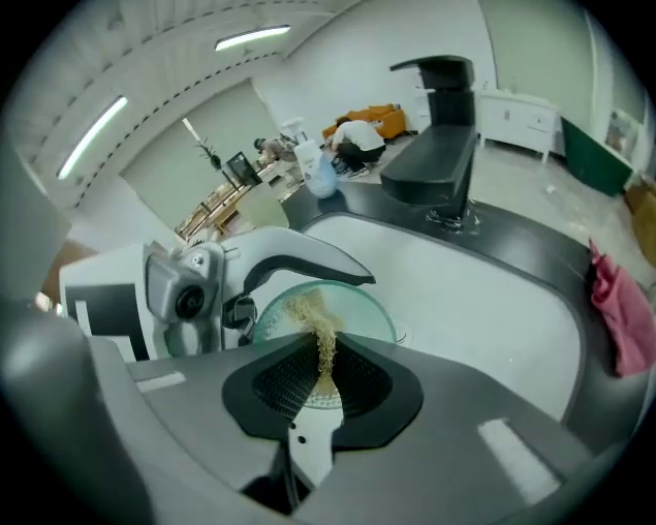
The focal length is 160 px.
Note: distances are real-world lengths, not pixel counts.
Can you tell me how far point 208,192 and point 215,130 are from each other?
1.44 metres

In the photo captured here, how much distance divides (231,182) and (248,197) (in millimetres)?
3502

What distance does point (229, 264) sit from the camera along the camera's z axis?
0.09 m

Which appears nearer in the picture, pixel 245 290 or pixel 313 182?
pixel 245 290

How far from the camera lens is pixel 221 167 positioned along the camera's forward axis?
8.123ft

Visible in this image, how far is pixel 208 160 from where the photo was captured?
2479 mm

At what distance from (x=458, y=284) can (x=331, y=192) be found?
28.5cm

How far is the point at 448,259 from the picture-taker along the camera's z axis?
16.3cm

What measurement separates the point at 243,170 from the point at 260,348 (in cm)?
364.6

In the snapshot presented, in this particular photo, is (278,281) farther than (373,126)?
No

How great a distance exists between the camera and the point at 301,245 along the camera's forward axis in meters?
0.11

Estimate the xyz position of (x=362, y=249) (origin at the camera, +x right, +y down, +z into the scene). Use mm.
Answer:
(51, -19, 231)

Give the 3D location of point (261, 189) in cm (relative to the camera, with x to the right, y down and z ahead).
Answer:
(-12.5, -13.6, 26.3)

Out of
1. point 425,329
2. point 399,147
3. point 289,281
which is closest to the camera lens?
point 425,329

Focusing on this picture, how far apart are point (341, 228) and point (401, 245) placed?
0.11 metres

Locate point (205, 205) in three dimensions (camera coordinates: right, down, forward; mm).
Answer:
(-2691, -1227, 2756)

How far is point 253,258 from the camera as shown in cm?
9.5

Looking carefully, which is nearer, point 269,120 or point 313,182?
point 313,182

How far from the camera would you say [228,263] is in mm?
89

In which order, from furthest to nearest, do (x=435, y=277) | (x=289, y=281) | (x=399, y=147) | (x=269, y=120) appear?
1. (x=269, y=120)
2. (x=399, y=147)
3. (x=289, y=281)
4. (x=435, y=277)

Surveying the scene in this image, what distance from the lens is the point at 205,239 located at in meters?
2.43

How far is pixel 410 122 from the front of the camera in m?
2.05

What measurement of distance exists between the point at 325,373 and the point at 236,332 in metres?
0.07
